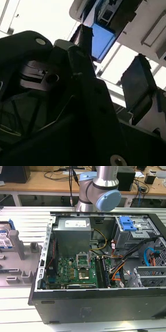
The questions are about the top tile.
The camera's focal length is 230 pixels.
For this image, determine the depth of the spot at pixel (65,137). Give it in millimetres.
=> 75 mm
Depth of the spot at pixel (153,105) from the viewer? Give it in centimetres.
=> 11.4 cm
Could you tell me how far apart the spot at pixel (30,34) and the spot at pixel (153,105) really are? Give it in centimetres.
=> 6.9 cm
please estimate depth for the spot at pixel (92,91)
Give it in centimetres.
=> 8.8 cm
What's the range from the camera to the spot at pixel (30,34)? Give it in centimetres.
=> 10.7 cm
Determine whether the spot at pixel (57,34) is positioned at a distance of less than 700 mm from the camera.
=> yes
